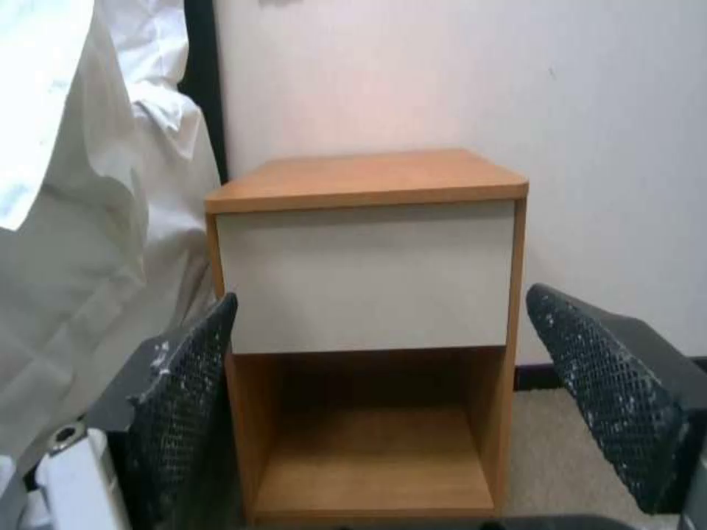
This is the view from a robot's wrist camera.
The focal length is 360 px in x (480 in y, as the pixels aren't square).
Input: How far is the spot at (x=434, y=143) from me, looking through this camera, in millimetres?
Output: 740 mm.
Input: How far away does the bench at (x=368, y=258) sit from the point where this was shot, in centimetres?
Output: 47.0 cm.
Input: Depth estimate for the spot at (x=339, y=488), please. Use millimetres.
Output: 581 mm.
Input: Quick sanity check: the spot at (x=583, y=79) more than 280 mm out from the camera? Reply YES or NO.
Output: YES.
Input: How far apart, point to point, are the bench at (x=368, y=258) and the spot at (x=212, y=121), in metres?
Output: 0.444 m.
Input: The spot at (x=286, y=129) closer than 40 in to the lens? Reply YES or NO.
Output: YES.
